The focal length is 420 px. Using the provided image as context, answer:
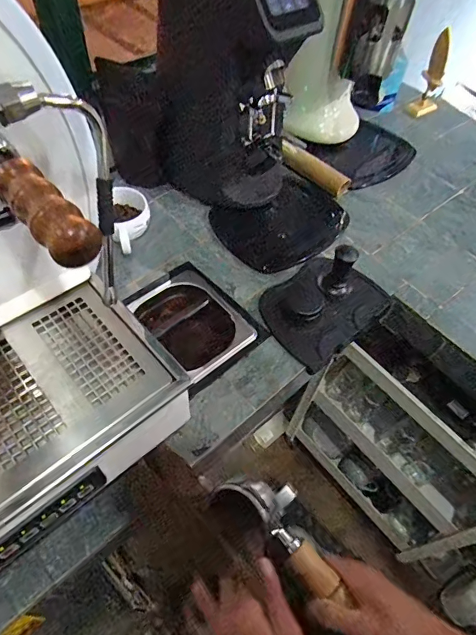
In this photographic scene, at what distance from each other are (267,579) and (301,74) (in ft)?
3.086

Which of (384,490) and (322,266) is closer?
(322,266)

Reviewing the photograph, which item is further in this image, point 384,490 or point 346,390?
point 384,490

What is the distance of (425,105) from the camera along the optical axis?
1.079m

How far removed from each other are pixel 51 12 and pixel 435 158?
2.744 ft

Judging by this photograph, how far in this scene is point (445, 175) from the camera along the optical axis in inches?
36.41

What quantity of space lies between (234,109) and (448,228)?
0.464m

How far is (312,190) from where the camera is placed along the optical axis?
834mm

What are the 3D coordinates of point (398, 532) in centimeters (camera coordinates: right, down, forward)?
(47.1, 63.2, 124.2)

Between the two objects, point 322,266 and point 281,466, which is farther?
point 281,466

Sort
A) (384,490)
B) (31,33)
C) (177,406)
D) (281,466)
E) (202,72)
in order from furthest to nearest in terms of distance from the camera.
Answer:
(281,466) > (384,490) > (202,72) > (177,406) > (31,33)

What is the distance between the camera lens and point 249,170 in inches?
29.09

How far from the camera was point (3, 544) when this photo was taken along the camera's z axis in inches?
14.29

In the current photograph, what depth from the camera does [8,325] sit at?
441mm

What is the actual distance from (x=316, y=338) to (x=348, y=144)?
601 mm

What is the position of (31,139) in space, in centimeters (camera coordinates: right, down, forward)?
(-17.5, -15.1, 35.1)

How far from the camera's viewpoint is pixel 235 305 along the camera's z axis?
26.78 inches

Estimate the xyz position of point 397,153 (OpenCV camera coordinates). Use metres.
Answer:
(0.382, -0.392, 0.995)

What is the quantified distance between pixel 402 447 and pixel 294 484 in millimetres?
508

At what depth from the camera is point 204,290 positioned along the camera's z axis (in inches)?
27.23

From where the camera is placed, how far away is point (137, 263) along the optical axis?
0.718m

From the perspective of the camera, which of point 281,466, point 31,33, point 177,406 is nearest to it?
point 31,33

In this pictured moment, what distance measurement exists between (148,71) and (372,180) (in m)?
0.584
